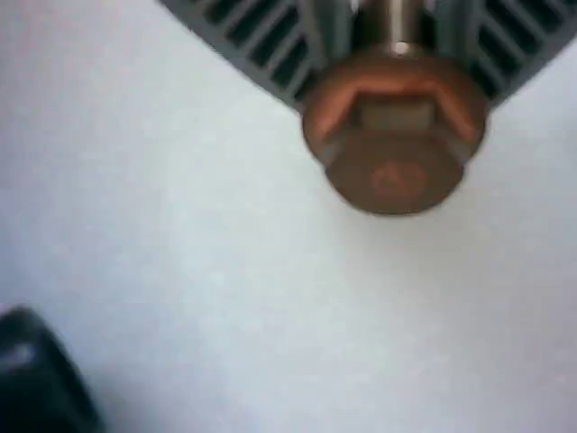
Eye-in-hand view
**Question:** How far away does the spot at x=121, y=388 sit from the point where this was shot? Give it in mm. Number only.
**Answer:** 194

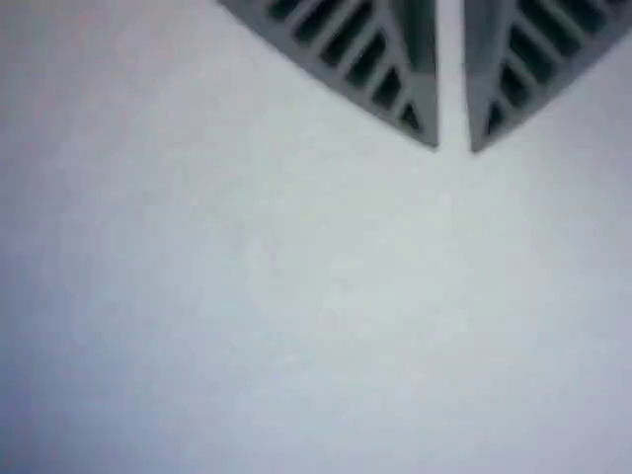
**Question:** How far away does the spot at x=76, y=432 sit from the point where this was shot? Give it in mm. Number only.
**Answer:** 186

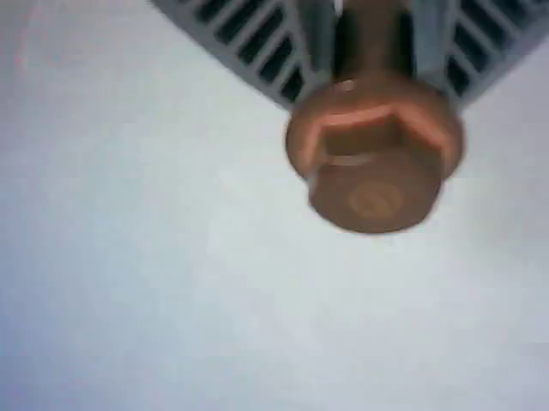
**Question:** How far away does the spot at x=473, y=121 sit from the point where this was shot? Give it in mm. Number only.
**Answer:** 178

